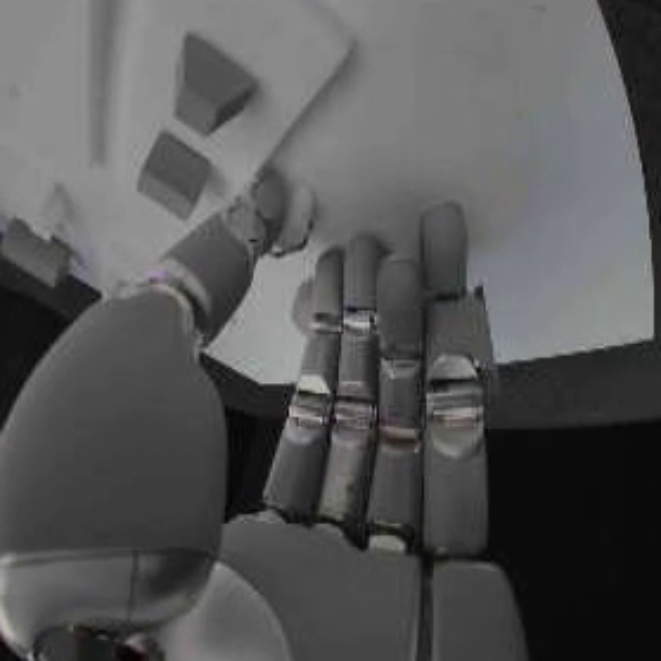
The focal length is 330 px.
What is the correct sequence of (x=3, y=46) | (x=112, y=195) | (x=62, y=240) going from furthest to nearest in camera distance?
(x=62, y=240)
(x=112, y=195)
(x=3, y=46)

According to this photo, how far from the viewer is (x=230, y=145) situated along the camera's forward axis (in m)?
0.092

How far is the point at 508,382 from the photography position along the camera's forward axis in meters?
0.207

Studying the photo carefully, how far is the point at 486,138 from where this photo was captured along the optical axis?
0.274 ft

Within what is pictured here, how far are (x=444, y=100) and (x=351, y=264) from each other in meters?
0.060

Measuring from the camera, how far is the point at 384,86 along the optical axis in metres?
0.078

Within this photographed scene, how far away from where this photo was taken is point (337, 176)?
0.353 ft

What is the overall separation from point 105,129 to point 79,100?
0.77 inches

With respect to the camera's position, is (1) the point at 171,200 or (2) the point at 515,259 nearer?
(1) the point at 171,200

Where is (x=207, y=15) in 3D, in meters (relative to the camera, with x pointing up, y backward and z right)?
(0.061, -0.059, -0.025)

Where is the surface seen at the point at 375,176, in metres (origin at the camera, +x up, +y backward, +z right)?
(0.041, -0.104, 0.016)

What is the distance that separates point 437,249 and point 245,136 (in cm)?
7.0

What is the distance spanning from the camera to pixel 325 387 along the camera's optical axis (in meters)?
0.115

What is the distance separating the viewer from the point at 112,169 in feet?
0.386

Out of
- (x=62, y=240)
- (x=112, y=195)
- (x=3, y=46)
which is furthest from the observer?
(x=62, y=240)

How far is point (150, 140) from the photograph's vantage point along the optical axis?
93mm

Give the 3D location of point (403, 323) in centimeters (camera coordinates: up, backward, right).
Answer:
(0.2, -10.3, 2.4)

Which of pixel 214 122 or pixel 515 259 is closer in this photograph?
pixel 214 122

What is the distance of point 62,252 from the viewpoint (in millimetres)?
193

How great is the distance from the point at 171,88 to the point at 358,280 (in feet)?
0.276

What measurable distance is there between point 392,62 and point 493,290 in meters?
0.093

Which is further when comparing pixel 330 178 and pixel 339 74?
pixel 330 178

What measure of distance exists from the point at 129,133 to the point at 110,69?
0.020 meters
